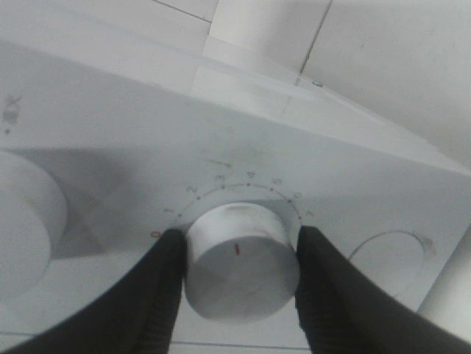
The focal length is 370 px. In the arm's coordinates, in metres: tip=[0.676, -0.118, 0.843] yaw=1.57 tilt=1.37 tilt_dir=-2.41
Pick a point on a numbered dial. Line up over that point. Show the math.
Numbered dial: at (239, 268)
Spot straight below the gripper: (387, 268)
Gap right in the picture: about 0.018 m (measured in the arm's xy plane; from this camera angle, the point appears left of the landing spot)
Gap up in the picture: about -0.007 m
Picture right, in the arm's axes = (cos(yaw), sin(yaw)) = (cos(1.57), sin(1.57)) = (0.001, 1.000)
Picture up, in the arm's axes = (-sin(yaw), cos(yaw)) = (-1.000, 0.001)
Move = gap right * picture right + gap up * picture up = 0.018 * (0.001, 1.000) + (-0.007) * (-1.000, 0.001) = (0.007, 0.018) m
Goal = tip + move = (0.676, -0.118) + (0.007, 0.018) = (0.683, -0.100) m
Length of the move = sqrt(0.007^2 + 0.018^2) = 0.019 m
Lined up already (within 0.02 m)? 0.019 < 0.02, so yes
